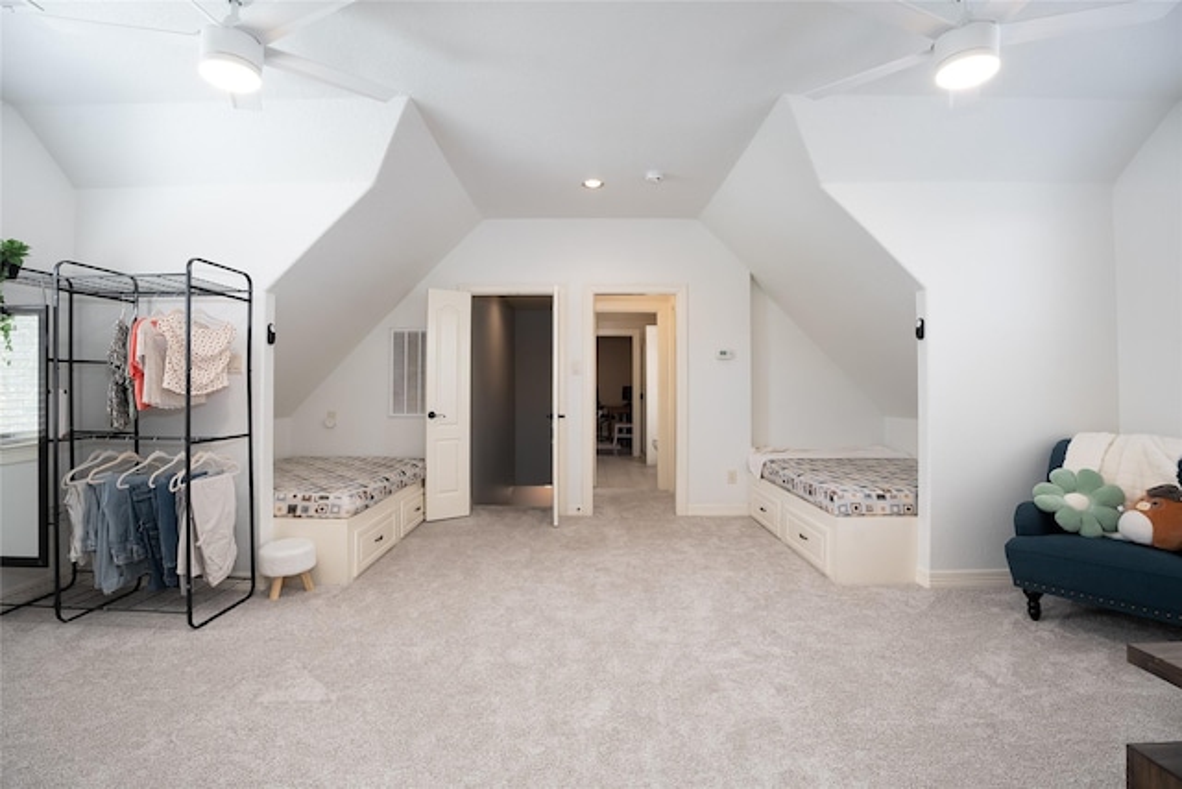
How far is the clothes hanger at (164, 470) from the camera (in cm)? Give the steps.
Opposite edges: (148, 485), (183, 451)
Real span ≈ 24.1 cm
Apparent span = √((183 − 148)² + (485 − 451)²) = 49 px
Focal length ≈ 530 px
Distance from the camera = focal length × real span / apparent span = 530 × 24.1 / 49 = 260.7 cm
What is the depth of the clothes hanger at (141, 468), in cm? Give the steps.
Opposite edges: (116, 487), (167, 453)
Real span ≈ 31.4 cm
Apparent span = √((167 − 116)² + (487 − 453)²) = 61 px
Distance from the camera = focal length × real span / apparent span = 530 × 31.4 / 61 = 272.8 cm
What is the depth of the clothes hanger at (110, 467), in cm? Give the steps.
Opposite edges: (88, 475), (140, 457)
Real span ≈ 28.4 cm
Apparent span = √((140 − 88)² + (475 − 457)²) = 55 px
Distance from the camera = focal length × real span / apparent span = 530 × 28.4 / 55 = 273.7 cm
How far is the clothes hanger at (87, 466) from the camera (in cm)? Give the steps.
Opposite edges: (61, 487), (118, 451)
Real span ≈ 34.5 cm
Apparent span = √((118 − 61)² + (487 − 451)²) = 67 px
Distance from the camera = focal length × real span / apparent span = 530 × 34.5 / 67 = 272.9 cm
